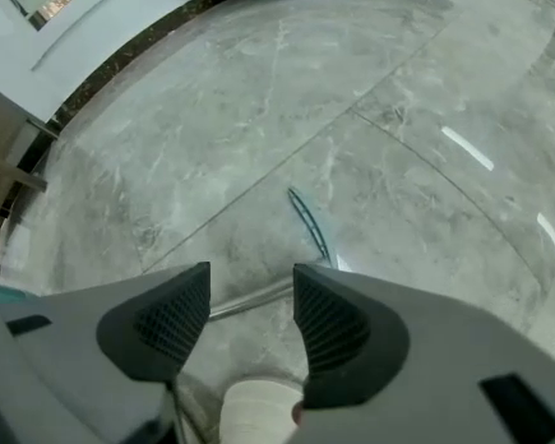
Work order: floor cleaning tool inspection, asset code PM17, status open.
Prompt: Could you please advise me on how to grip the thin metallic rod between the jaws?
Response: Please close both jaws evenly around the rod and hold it firmly so that it doesn't slip or rotate.

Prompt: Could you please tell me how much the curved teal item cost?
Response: Sorry, the photo can't show its price.

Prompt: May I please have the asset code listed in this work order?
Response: The asset code is PM17.

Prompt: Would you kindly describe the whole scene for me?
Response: The view looks down past two grey gripper jaws with dark ridged pads towards a shiny, grey, marble-look tiled floor. A thin metallic rod and a curved teal piece with slots are near the jaws, and a pale rounded object is at the bottom edge. A white surface with a dark base strip is in the upper left.

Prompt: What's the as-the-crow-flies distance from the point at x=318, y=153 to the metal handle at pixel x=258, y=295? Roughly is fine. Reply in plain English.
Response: In the real scene, the point at x=318, y=153 and the metal handle at pixel x=258, y=295 are separated by 0.20 metres, point to point.

